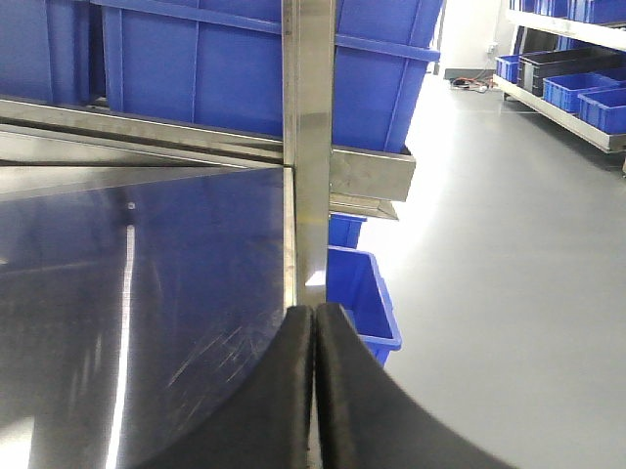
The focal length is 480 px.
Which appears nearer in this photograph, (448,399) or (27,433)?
(27,433)

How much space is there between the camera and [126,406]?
0.934 ft

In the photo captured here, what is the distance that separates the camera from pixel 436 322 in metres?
1.607

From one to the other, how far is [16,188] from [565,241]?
2123 millimetres

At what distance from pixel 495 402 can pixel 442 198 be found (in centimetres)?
135.0

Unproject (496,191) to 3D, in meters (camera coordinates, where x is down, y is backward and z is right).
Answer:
(-0.146, -2.602, 0.976)

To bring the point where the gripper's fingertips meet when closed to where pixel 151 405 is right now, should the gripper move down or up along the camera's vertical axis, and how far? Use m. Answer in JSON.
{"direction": "down", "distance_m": 0.080}

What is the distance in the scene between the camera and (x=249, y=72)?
69.4 cm

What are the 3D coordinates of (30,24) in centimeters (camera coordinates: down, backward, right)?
(-26.2, -65.7, -38.1)

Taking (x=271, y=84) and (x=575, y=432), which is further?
(x=575, y=432)

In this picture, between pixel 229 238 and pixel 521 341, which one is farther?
pixel 521 341

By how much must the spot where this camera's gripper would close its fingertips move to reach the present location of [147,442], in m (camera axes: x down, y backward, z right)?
(0.091, -0.144, -0.090)

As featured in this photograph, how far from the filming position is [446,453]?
6.1 cm

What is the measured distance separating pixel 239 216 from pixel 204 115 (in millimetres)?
262

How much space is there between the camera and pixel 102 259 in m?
0.433

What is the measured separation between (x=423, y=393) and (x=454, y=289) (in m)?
0.541

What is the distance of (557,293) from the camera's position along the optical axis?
5.823ft

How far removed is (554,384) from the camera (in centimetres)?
137.5

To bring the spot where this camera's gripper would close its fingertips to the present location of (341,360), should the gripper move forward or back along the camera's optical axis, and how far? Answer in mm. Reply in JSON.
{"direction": "back", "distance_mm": 31}

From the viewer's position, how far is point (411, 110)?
0.727 meters

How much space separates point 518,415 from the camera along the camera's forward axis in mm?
1271

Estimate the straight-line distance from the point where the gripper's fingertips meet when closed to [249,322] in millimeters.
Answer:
249

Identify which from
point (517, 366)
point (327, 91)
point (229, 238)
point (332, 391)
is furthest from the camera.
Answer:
point (517, 366)

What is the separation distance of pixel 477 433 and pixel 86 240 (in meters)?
1.103

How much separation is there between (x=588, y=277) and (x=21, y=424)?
2019mm

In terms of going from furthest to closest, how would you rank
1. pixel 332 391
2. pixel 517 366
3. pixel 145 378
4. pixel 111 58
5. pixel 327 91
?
1. pixel 517 366
2. pixel 111 58
3. pixel 327 91
4. pixel 145 378
5. pixel 332 391

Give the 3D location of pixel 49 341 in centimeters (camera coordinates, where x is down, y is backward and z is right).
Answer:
(8.4, -33.3, -18.0)
